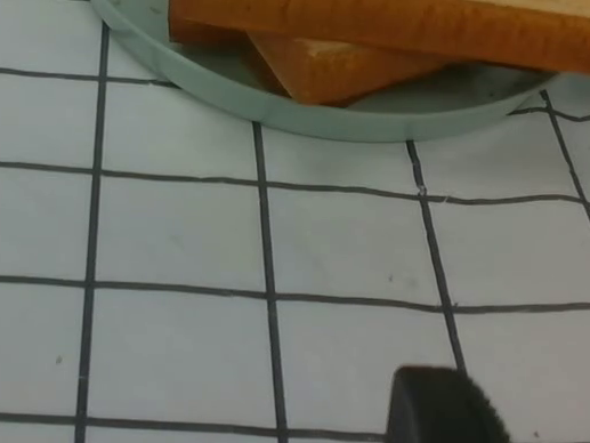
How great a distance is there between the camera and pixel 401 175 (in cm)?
32.1

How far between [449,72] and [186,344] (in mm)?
138

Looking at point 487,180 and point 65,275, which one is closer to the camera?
point 65,275

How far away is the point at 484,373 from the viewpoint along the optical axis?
28.1 cm

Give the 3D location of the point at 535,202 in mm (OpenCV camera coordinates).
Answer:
(73, -6, 329)

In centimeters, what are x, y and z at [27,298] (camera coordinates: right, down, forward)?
(-6.9, 2.0, 26.2)

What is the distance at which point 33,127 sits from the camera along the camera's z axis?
0.991 feet

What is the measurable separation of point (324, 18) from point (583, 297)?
0.353 ft

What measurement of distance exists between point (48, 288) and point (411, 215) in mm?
111

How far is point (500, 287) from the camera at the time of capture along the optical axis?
30.3 centimetres

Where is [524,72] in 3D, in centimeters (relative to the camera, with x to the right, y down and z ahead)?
(7.5, -4.9, 35.2)

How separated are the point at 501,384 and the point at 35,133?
14.8 centimetres

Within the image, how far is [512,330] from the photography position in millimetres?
293

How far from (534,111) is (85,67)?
5.85 inches

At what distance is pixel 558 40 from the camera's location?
0.992 ft

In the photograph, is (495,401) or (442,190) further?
(442,190)

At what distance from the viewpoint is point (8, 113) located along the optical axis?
30.4 cm

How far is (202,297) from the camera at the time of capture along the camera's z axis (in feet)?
0.90

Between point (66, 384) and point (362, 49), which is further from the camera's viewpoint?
point (362, 49)

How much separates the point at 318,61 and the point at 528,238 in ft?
0.27

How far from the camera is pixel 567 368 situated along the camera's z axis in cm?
28.8
